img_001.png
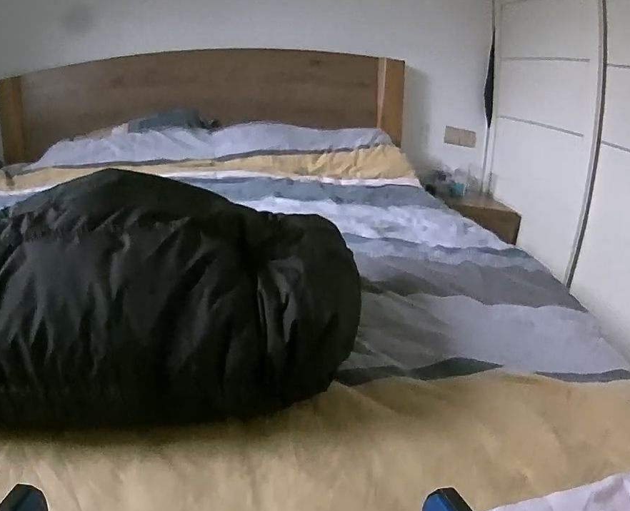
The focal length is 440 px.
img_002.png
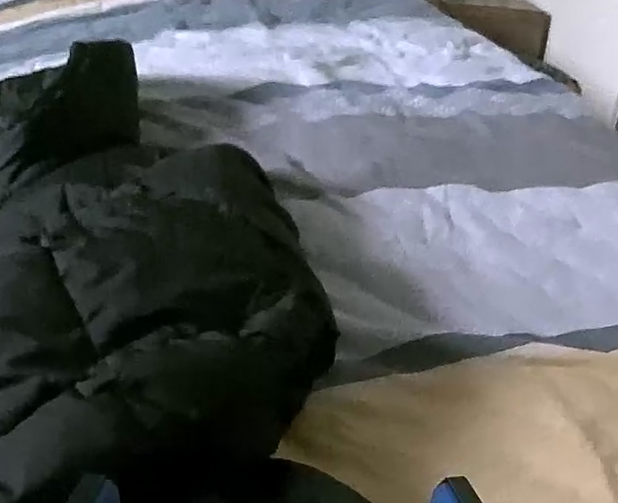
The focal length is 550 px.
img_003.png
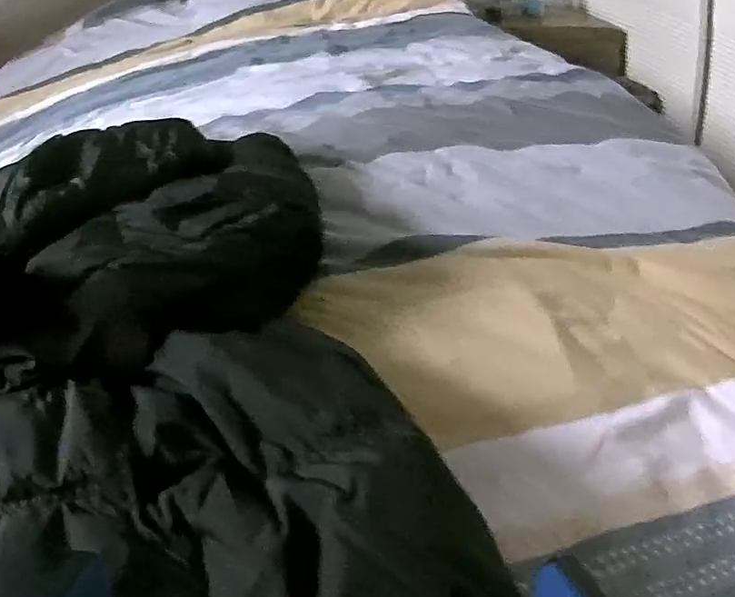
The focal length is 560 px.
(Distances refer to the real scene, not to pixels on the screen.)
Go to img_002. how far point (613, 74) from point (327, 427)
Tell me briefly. 58.0 inches
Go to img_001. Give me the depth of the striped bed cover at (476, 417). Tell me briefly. 16.0 inches from the camera.
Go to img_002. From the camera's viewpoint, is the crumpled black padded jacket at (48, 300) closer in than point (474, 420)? yes
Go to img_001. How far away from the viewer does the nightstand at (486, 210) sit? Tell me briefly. That's 72.6 inches.
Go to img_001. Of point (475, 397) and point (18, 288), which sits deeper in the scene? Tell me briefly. Point (475, 397), it's more distant.
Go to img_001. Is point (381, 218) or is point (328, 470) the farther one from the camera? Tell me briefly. Point (381, 218), by depth.
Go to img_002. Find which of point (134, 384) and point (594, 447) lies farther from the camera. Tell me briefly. Point (594, 447), it's more distant.
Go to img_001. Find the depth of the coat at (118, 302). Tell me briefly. 12.8 inches from the camera.
